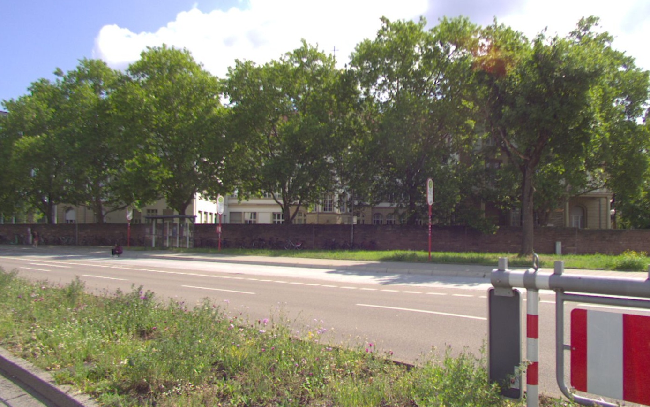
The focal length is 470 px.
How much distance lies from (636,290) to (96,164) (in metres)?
43.8

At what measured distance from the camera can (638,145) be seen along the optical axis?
33295mm

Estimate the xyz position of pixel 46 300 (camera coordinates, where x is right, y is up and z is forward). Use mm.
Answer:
(-4300, -1476, 7608)

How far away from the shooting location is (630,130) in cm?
3195

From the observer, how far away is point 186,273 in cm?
1851

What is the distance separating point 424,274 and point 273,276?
5.59 metres

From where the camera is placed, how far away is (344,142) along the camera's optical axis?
41.1 meters

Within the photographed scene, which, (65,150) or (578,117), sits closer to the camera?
(578,117)

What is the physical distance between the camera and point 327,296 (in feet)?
33.1

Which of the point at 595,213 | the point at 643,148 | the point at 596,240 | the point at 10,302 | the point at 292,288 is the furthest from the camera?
the point at 595,213

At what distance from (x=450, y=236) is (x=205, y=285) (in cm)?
2879

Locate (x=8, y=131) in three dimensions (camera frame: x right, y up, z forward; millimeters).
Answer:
(-27872, 6129, 44266)

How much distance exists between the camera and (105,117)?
42.6 metres

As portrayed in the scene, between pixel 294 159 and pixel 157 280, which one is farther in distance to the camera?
pixel 294 159

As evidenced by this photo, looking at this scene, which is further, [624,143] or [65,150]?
[65,150]

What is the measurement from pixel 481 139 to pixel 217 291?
38.9 meters

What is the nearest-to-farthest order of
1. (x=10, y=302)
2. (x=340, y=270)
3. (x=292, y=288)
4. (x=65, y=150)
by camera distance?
1. (x=10, y=302)
2. (x=292, y=288)
3. (x=340, y=270)
4. (x=65, y=150)

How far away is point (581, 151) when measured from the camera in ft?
64.1

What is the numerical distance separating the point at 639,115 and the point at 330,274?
30.6m

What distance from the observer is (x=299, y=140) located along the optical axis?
1436 inches

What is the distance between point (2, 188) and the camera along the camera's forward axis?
50.3 metres

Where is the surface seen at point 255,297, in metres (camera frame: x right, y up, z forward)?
(-1.45, -1.93, 9.96)

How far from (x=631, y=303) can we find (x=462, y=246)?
2997cm
